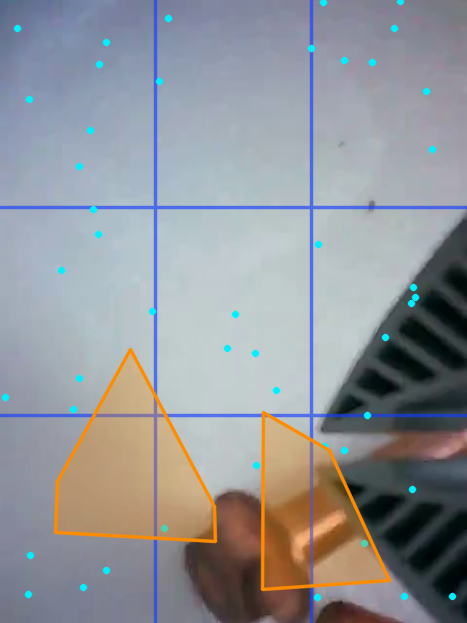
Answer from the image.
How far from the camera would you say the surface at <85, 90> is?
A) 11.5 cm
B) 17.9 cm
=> B) 17.9 cm
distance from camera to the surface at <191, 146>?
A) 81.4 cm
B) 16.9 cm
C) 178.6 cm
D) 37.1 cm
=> B) 16.9 cm
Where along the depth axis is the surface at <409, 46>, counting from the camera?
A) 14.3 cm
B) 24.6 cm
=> A) 14.3 cm
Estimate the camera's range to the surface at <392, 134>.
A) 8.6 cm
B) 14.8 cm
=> B) 14.8 cm
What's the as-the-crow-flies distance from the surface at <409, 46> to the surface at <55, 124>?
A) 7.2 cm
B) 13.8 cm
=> B) 13.8 cm
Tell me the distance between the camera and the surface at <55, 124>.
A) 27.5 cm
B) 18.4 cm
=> B) 18.4 cm
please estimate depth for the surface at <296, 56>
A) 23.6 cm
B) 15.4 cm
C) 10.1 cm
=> B) 15.4 cm
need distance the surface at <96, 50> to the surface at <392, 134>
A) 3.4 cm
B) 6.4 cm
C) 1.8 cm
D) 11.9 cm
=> D) 11.9 cm
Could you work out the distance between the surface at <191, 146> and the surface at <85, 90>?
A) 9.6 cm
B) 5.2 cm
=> B) 5.2 cm
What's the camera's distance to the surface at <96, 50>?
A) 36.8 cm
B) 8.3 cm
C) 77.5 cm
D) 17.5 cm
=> D) 17.5 cm
